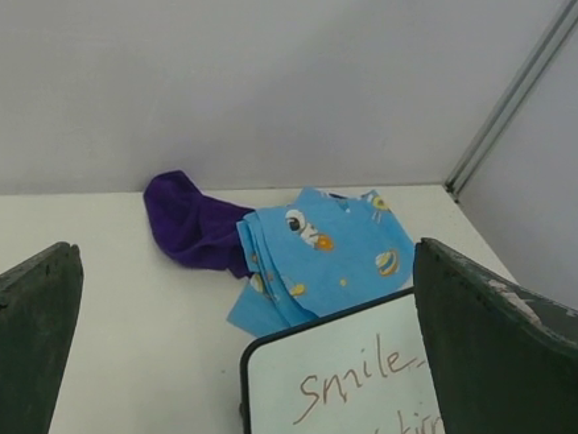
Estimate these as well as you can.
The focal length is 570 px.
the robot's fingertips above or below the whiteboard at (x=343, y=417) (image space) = Above.
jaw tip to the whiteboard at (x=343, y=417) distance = 43.5 centimetres.
